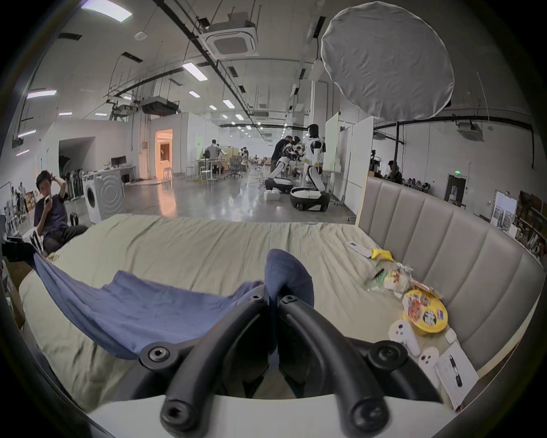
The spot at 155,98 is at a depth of 12.5 ft.
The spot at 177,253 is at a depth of 2.0 ft.
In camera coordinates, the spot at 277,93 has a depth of 19.2 ft.
